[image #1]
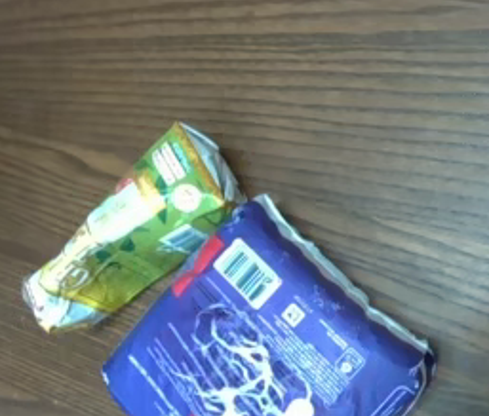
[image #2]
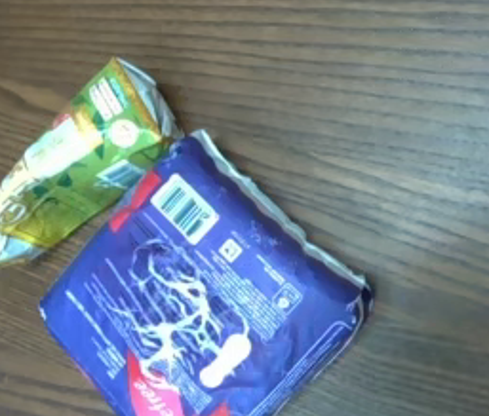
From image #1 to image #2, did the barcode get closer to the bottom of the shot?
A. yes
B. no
B.
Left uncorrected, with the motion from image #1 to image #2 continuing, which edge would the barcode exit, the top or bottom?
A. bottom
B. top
B.
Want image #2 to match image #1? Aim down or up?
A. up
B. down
A.
